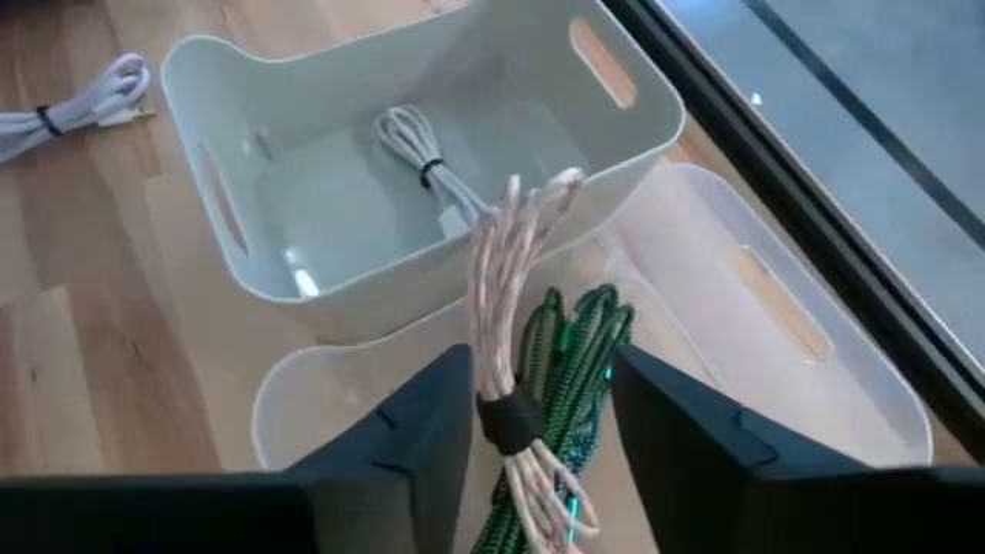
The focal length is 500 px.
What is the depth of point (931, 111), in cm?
155.8
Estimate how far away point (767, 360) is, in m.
0.257
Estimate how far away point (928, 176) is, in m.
1.451
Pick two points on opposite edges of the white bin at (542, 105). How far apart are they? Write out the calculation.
True span ≈ 19.1 cm
Opposite edges: (204, 199), (675, 137)
Span in the image = sqrt((675 - 204)^2 + (199 - 137)^2) = 475 px
